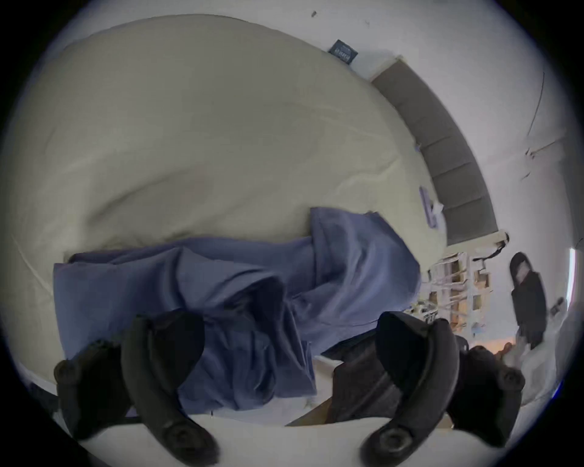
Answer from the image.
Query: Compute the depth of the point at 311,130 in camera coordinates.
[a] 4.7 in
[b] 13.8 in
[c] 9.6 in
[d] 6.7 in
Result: c
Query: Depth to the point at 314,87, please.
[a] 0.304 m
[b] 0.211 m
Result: a
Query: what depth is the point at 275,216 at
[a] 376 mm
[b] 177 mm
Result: b
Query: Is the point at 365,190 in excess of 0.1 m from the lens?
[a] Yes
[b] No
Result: a
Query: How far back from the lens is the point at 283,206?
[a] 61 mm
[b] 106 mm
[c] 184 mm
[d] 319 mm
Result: c
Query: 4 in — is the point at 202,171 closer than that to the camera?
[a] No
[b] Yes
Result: a
